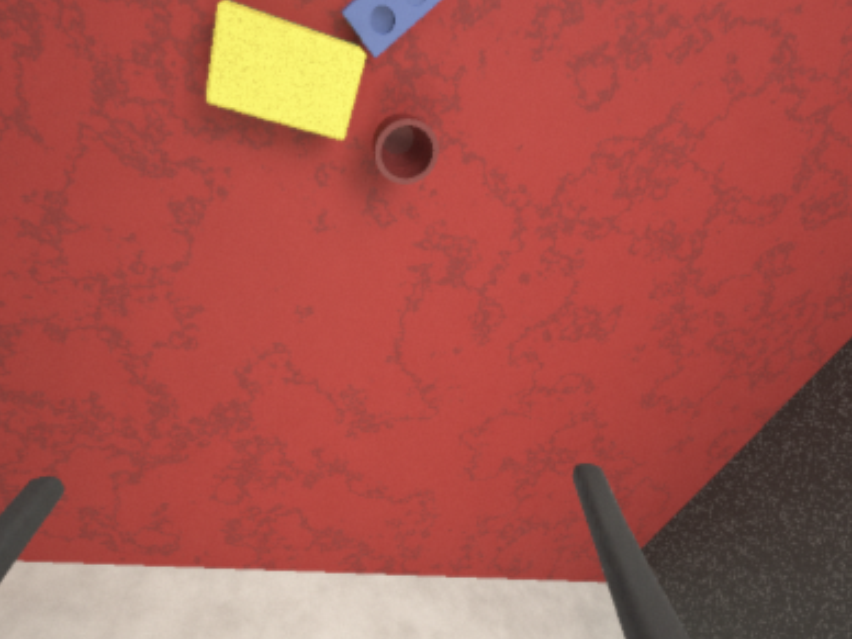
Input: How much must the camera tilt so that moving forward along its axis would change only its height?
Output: Approx. 38 deg
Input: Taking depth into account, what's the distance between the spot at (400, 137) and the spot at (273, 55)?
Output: Approx. 4 in
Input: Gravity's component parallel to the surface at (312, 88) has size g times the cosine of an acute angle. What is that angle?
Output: Approx. 90 deg
